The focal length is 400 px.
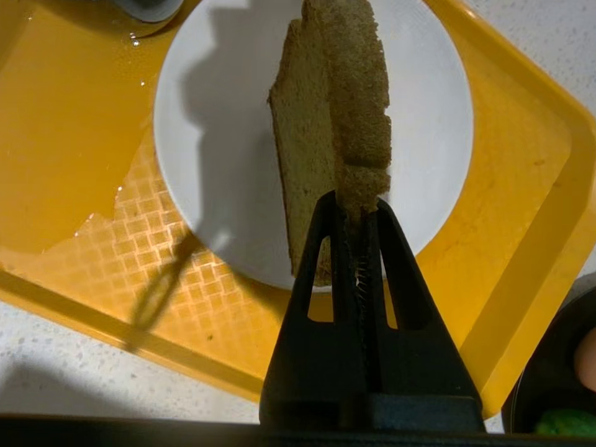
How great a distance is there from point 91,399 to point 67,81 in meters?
0.187

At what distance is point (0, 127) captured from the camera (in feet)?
0.704

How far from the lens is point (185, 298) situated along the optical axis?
0.247 meters

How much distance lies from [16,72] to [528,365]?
39.0 centimetres

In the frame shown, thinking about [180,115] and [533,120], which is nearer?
[180,115]

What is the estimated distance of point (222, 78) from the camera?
22.1 centimetres

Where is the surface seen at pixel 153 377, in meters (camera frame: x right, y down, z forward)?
(-0.091, 0.096, 0.252)

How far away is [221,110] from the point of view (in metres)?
0.224

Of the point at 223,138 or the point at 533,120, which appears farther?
the point at 533,120

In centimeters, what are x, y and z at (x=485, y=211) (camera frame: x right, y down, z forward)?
(13.7, -0.9, 28.7)

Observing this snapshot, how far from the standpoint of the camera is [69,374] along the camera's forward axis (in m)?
0.242

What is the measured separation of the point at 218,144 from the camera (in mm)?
226

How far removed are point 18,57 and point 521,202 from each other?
1.084 ft

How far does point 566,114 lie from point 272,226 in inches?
9.01

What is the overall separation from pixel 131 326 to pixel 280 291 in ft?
0.303

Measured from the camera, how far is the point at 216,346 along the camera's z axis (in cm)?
25.5

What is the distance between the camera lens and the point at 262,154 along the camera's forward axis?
232 mm

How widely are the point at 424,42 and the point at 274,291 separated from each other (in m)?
0.180

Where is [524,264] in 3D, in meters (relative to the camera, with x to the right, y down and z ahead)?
(0.168, 0.031, 0.288)

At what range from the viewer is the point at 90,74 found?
21.9 cm
